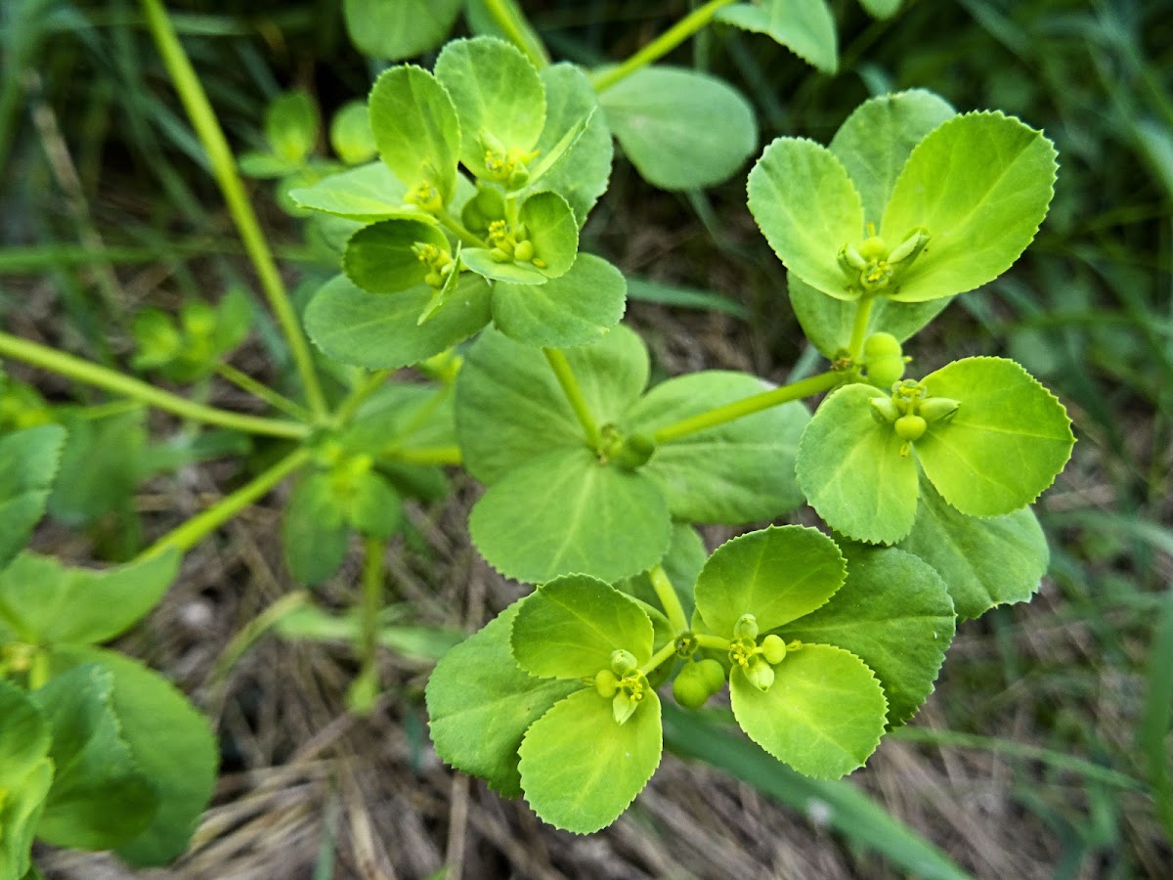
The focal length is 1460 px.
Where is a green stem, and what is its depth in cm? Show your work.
Location: (749, 407)
Opposite edges: (652, 435), (843, 376)
Span in the image = sqrt((843 - 652)^2 + (435 - 376)^2) = 200 px
Physical span ≈ 1.4 cm
Distance = focal length * physical span / span in the image = 1460 * 1.4 / 200 = 10.2 cm
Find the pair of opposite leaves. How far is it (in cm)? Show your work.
Location: (798, 718)
Opposite edges: (432, 727), (952, 615)
Span in the image = sqrt((952 - 432)^2 + (727 - 615)^2) = 532 px
Physical span ≈ 3.5 cm
Distance = focal length * physical span / span in the image = 1460 * 3.5 / 532 = 9.6 cm
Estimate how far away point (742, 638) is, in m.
0.097
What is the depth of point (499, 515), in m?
0.108
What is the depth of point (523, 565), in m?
0.105
